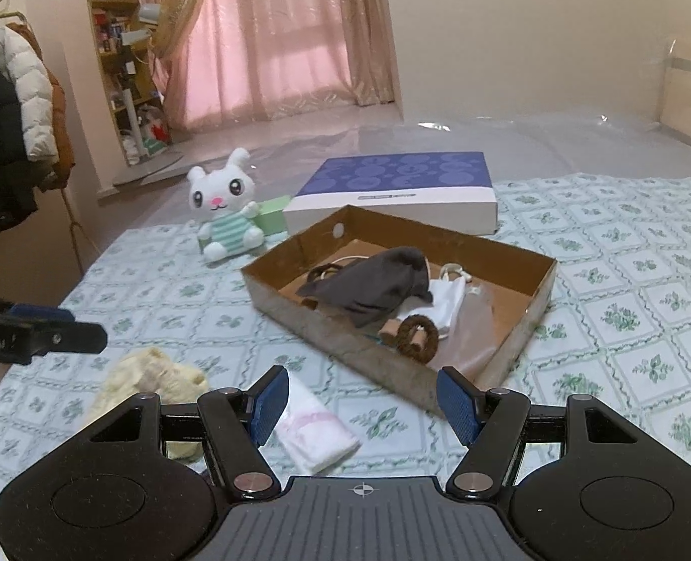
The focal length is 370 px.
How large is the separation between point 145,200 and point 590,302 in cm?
172.7

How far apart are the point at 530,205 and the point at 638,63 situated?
50.06 inches

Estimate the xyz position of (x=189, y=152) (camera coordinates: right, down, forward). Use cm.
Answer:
(-80.2, -65.2, 172.4)

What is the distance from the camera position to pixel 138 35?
51.16 inches

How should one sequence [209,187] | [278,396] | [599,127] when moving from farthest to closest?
[599,127], [209,187], [278,396]

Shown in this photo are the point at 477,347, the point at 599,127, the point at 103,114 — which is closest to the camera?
the point at 477,347

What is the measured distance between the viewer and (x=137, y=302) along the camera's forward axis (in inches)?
22.63

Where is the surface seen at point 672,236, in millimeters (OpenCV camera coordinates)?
(568, -80, 468)

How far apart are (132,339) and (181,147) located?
174.2 cm

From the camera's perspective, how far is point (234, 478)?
2.29 inches

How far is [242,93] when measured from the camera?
1960 mm

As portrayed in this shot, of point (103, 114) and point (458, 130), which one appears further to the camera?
point (103, 114)

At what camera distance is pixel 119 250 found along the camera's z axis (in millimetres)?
757

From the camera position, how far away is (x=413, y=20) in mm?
1102

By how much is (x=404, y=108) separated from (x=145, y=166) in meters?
1.250

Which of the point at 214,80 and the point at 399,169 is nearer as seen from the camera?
the point at 399,169

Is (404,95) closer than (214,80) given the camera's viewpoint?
Yes

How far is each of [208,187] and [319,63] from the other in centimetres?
163.3

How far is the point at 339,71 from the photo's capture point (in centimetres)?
186.7

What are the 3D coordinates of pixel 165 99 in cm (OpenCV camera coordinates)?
(-113.0, -112.2, 195.1)

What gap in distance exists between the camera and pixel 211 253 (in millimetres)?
625

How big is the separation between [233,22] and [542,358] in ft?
7.368

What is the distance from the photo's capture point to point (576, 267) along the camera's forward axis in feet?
1.485
